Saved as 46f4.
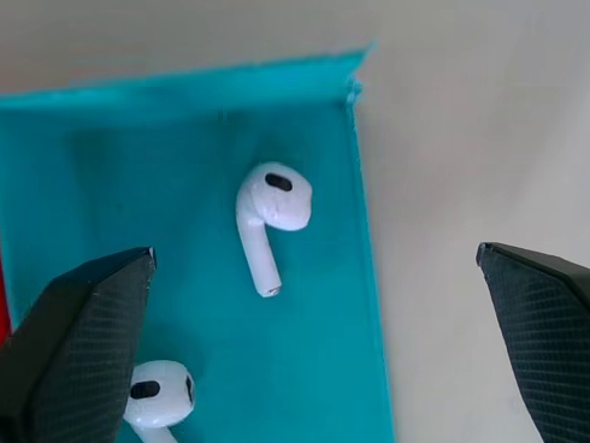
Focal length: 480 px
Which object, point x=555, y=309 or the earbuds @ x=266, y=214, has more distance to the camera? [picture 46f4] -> earbuds @ x=266, y=214
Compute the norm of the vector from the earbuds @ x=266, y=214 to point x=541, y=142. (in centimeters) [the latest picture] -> 9.2
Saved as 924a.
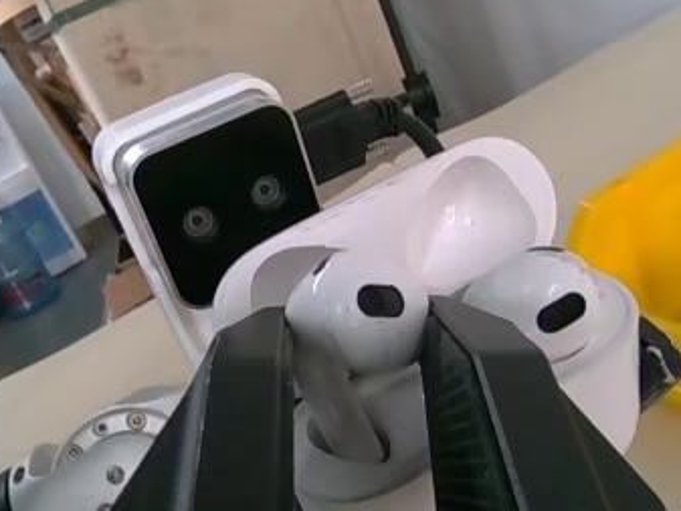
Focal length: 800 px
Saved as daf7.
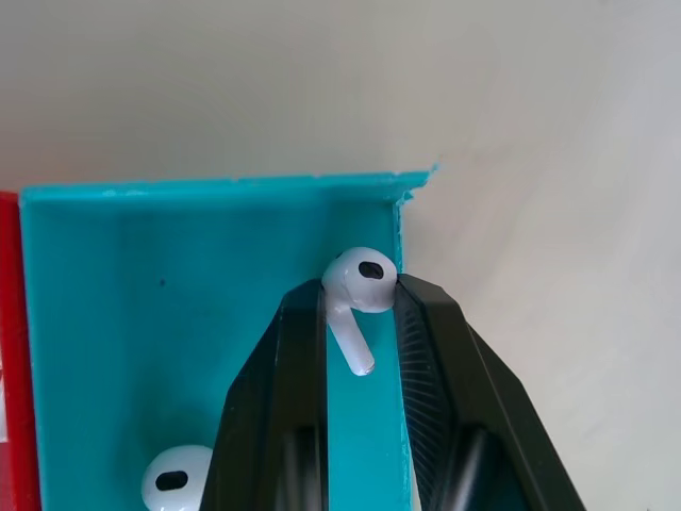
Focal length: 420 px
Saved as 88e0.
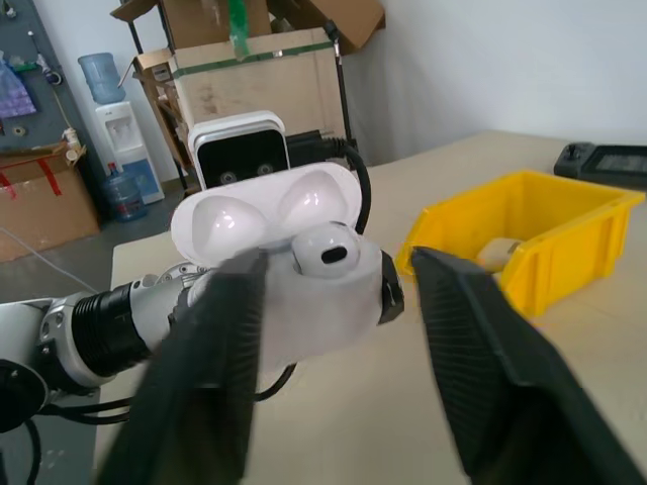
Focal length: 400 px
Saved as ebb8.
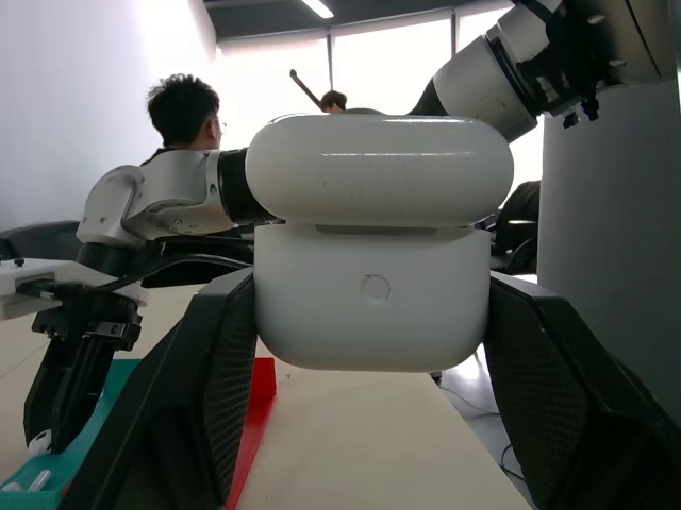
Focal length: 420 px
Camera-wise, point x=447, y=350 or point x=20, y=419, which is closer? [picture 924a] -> point x=447, y=350
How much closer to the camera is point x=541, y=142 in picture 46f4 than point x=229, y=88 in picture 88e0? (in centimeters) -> 80.9
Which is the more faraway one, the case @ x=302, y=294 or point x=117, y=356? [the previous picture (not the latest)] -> point x=117, y=356
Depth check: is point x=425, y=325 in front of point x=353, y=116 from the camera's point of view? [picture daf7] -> Yes
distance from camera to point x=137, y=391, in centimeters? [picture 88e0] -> 6.6
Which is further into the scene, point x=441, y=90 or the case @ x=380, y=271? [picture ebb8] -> point x=441, y=90
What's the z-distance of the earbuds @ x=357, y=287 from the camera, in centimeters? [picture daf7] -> 9.5
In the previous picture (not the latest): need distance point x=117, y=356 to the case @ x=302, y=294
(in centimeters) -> 19.6
